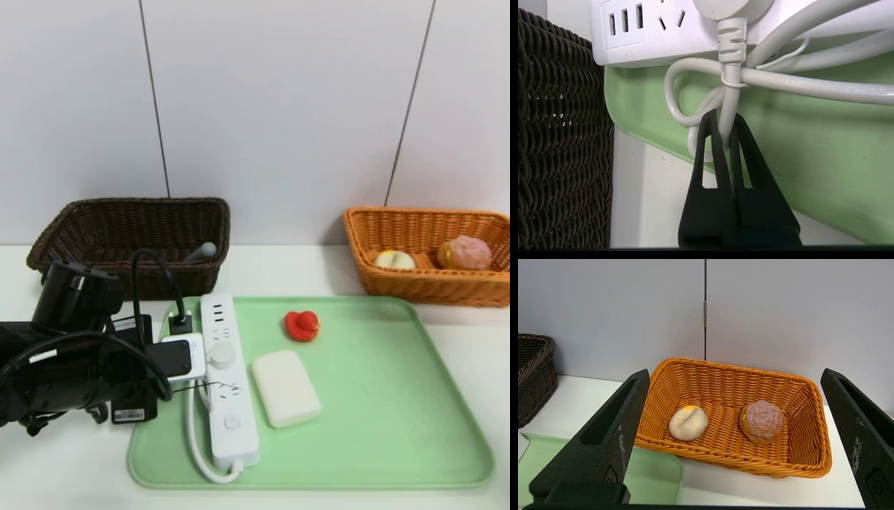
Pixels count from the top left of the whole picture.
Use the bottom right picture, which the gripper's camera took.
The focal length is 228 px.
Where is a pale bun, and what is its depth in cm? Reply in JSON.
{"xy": [688, 423], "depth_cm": 37.9}
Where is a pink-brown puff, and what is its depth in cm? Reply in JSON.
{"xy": [762, 421], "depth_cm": 36.7}
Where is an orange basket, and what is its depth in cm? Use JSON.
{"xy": [733, 464], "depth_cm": 29.7}
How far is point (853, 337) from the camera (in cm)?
37.6
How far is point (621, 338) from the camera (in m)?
0.437
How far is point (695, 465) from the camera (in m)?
0.390
